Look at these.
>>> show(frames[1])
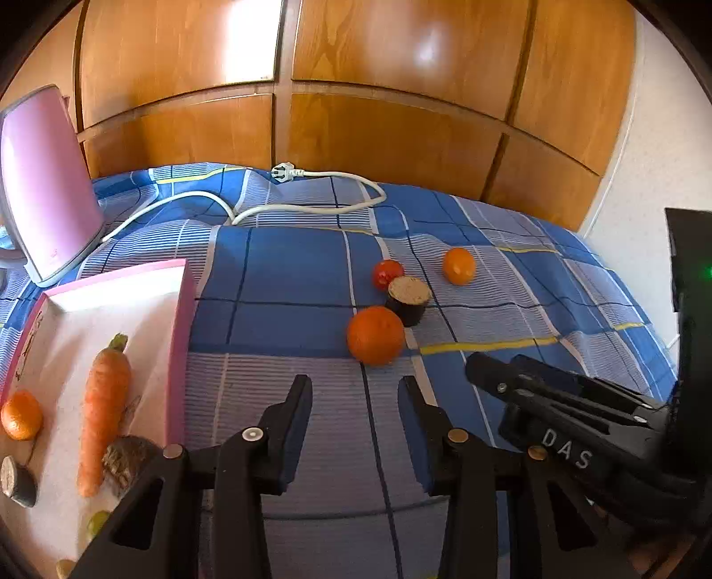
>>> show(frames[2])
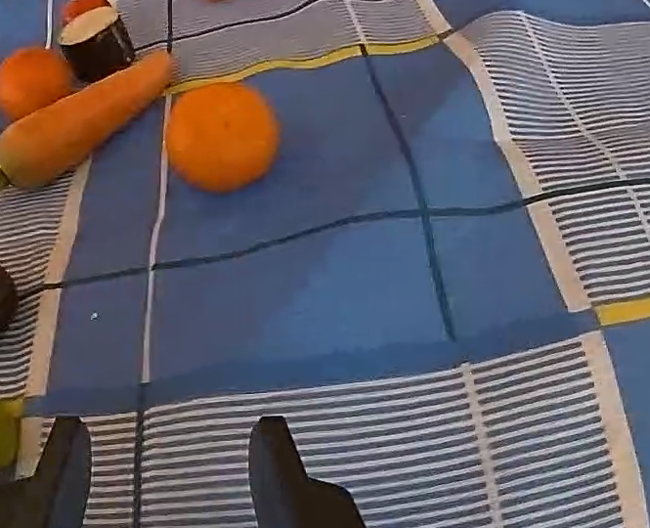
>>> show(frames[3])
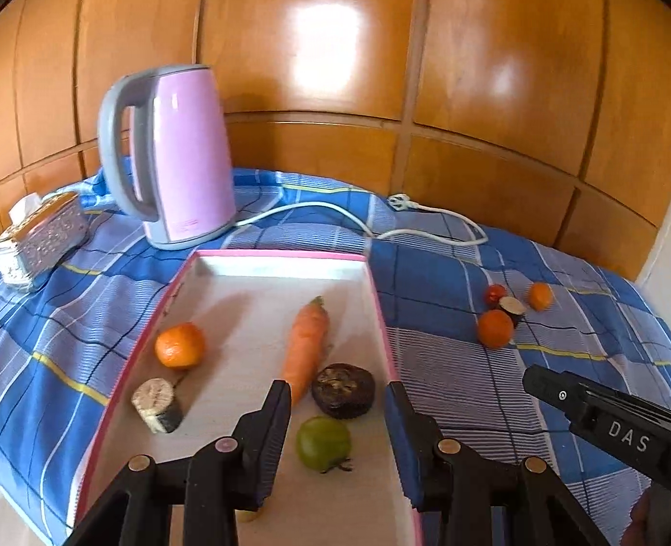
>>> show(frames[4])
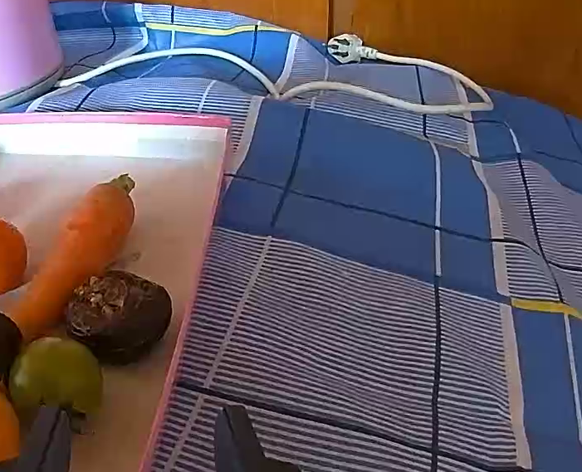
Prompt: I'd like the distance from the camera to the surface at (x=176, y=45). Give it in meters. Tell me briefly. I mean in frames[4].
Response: Roughly 0.503 metres from the viewpoint.

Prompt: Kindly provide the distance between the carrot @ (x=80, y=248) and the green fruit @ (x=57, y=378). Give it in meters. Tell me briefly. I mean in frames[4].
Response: Straight line: 0.074 metres.

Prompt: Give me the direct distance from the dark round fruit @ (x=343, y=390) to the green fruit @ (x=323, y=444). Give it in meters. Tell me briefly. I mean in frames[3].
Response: About 0.042 metres, straight-line.

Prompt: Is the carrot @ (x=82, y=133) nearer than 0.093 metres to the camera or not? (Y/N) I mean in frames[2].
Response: N

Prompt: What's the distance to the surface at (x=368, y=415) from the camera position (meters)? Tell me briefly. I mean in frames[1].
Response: Approximately 0.155 metres.

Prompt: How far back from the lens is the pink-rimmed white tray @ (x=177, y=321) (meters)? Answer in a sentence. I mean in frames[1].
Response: The camera is 0.143 metres from the pink-rimmed white tray @ (x=177, y=321).

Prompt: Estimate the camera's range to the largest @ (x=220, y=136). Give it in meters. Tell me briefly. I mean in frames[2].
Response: Approximately 0.198 metres.

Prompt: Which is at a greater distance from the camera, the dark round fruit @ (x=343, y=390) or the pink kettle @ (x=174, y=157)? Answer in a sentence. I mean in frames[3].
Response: The pink kettle is further away.

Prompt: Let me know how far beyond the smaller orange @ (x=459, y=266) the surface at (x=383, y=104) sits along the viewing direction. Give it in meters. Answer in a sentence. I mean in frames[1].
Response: That's about 0.075 metres.

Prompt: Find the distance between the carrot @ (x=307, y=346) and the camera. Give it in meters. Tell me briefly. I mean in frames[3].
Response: About 0.205 metres.

